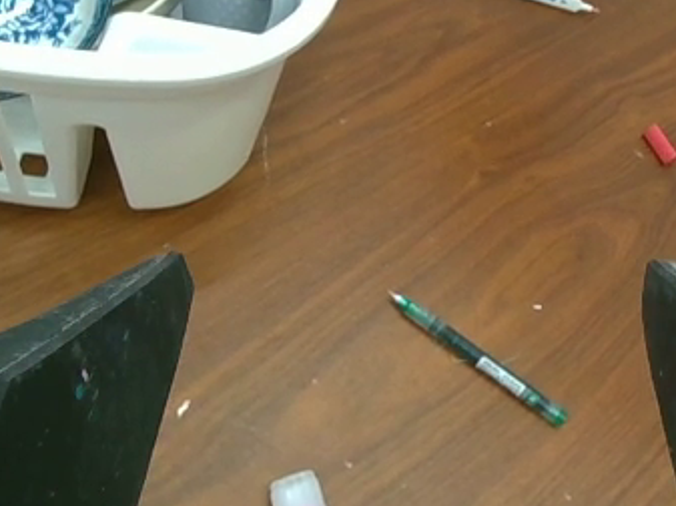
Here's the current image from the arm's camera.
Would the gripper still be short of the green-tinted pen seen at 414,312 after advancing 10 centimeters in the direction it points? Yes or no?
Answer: yes
